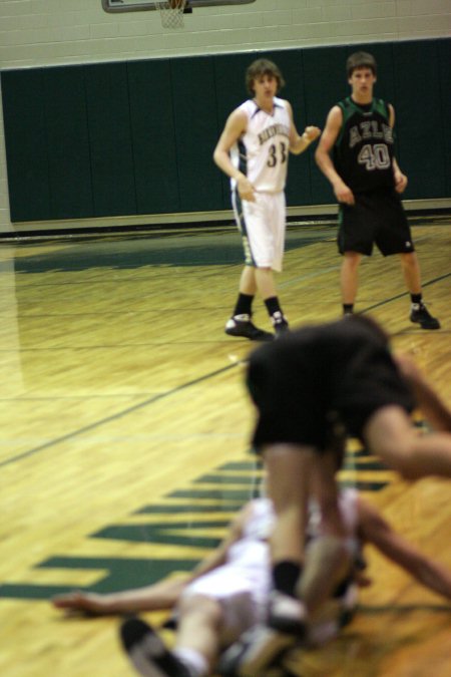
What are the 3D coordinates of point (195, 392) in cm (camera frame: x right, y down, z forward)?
(-16, 29, 1055)

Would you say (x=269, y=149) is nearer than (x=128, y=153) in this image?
Yes

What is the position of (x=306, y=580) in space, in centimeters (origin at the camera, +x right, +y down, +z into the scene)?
(20, 60, 485)

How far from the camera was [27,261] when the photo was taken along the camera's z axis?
2495 centimetres

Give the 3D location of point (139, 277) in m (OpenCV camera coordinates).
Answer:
(-0.90, -0.64, 20.50)

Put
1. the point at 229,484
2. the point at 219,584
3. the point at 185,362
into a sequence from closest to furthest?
the point at 219,584 → the point at 229,484 → the point at 185,362

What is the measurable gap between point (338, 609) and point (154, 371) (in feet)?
21.8

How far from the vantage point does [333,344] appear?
5133mm

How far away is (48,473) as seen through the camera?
8.17 m

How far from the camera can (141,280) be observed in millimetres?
20042

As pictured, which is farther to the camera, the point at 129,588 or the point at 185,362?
the point at 185,362

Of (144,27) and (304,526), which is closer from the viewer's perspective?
(304,526)

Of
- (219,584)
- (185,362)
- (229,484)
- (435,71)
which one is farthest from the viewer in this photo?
(435,71)

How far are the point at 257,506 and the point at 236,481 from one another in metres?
2.16

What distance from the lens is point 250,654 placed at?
4436 mm

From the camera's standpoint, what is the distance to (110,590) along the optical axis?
19.2 ft

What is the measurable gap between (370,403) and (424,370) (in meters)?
5.60

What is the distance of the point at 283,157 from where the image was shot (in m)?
12.8

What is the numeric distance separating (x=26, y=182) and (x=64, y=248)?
3118 mm

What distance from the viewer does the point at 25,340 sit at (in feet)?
47.4

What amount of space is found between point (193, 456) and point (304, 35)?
2091cm

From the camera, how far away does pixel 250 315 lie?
13263mm

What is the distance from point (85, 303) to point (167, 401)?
7489mm
